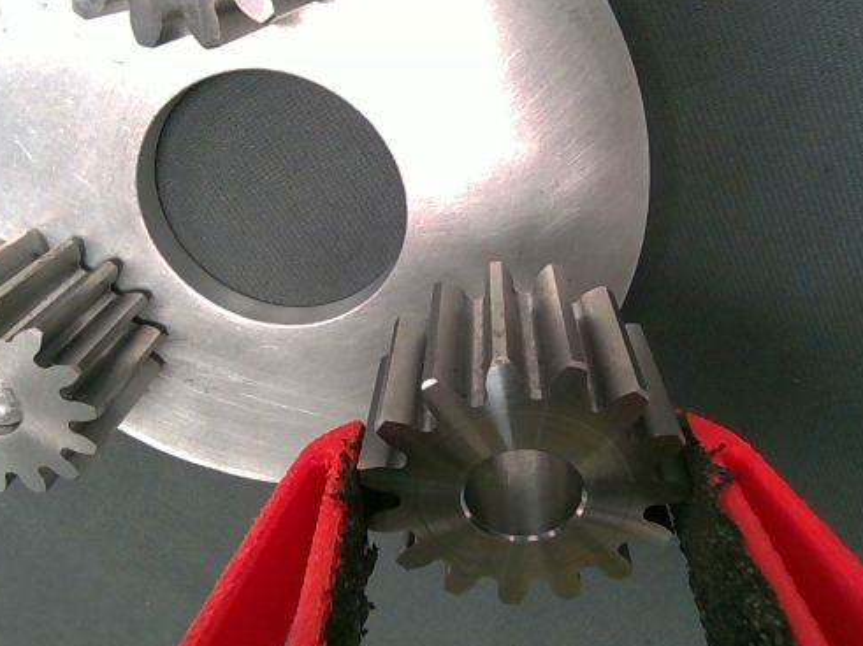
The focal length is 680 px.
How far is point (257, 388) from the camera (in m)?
0.14
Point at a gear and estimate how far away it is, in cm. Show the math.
Location: (510, 497)
Opposite edges: (500, 595), (562, 285)
Size in pixels = √((562 − 500)² + (595 − 285)²) = 316 px
Physical size ≈ 4.4 cm
Distance from the camera = focal length × physical size ÷ size in pixels = 680 × 4.4 ÷ 316 = 9.5 cm
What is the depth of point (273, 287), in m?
0.14
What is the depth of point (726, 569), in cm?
7.5
